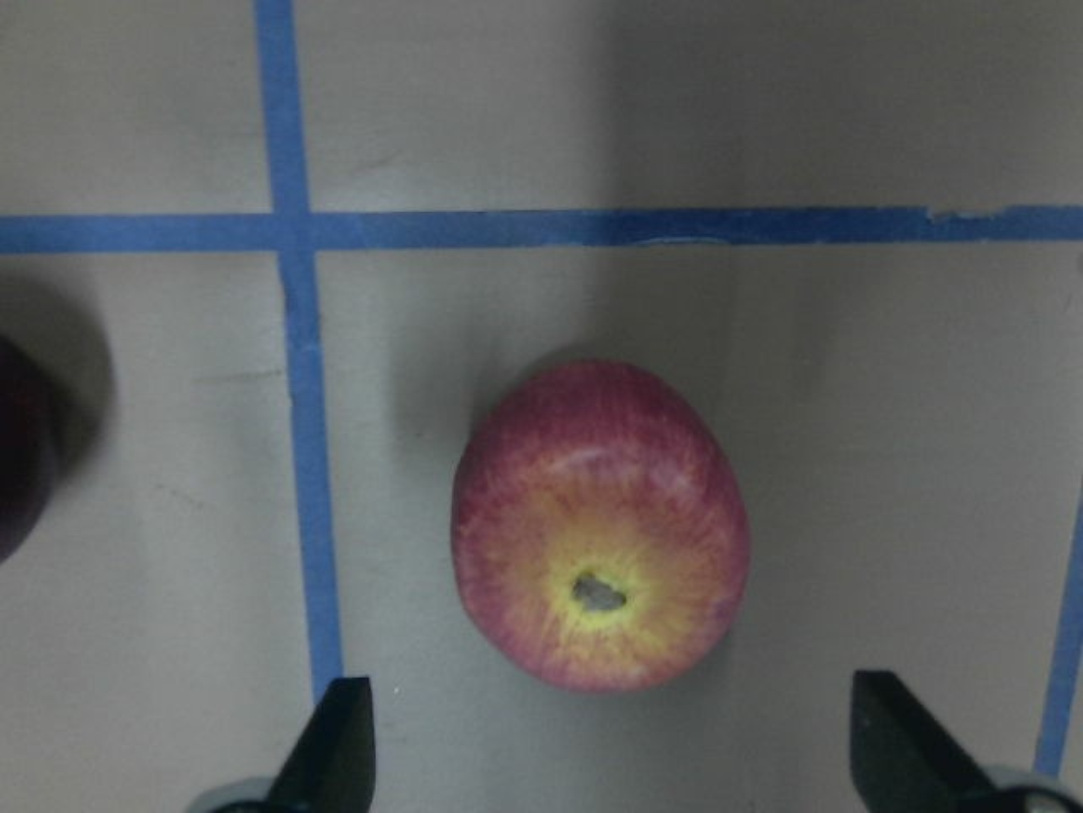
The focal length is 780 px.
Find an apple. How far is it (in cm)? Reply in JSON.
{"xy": [599, 524], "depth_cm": 17.0}
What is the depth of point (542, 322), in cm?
21.6
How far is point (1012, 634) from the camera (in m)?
0.250
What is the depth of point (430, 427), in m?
0.222
